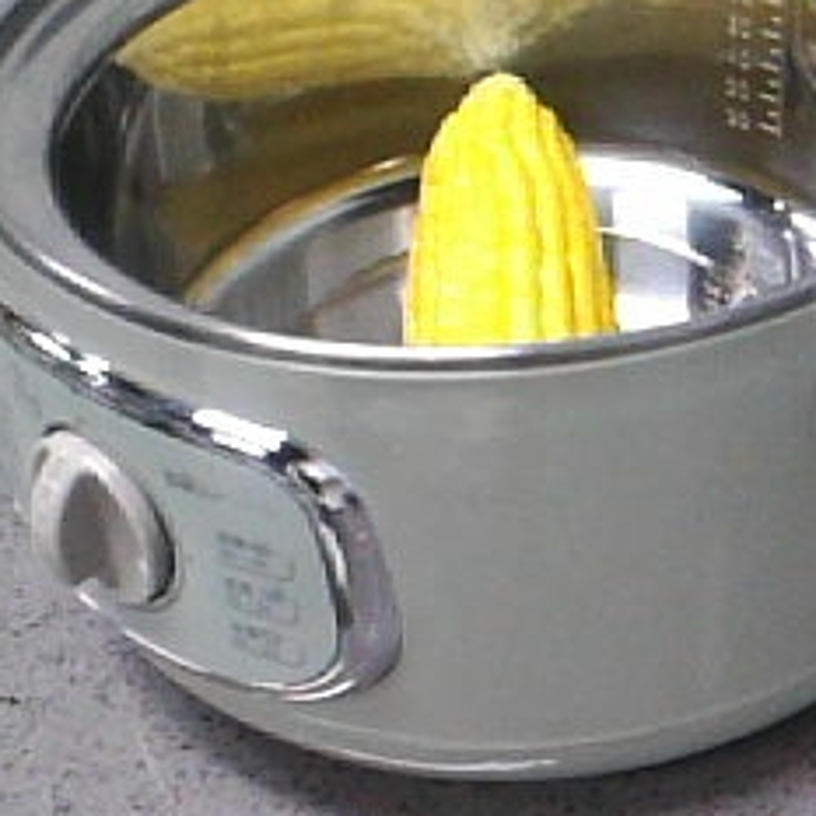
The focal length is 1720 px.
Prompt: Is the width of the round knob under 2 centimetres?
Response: nope

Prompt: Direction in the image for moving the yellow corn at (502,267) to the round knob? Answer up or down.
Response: down

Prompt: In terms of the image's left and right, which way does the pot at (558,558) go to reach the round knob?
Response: left

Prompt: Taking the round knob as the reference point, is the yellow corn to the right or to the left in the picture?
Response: right

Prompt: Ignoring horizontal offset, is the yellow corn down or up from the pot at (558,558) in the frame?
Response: up

